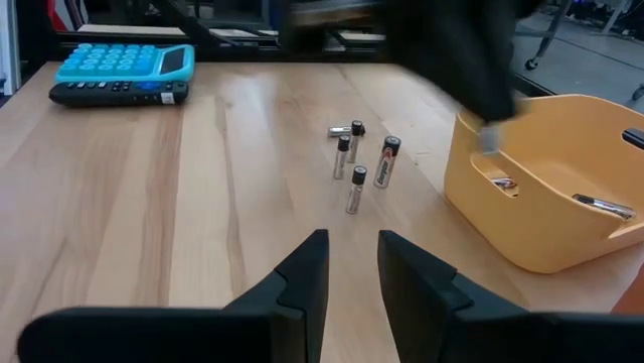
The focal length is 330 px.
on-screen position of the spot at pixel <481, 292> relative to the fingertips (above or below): Below
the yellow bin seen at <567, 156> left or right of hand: Right
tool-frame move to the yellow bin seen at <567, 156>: Right 25.6 cm, then down 4.2 cm, then forward 24.6 cm
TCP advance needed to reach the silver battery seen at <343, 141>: 18.4 cm
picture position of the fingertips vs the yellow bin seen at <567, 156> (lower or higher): Lower
